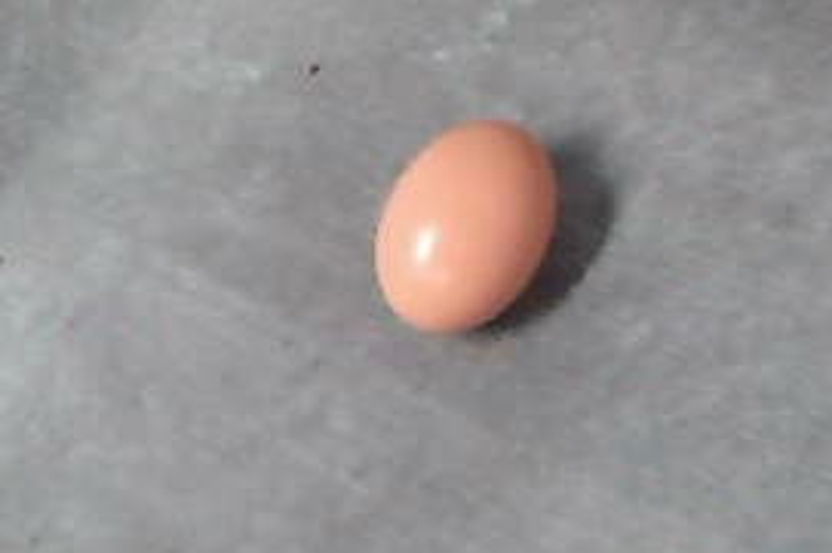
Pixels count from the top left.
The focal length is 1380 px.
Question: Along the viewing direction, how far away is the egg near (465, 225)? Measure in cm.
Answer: approximately 34.2 centimetres

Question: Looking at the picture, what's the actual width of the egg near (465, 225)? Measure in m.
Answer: approximately 0.043 metres

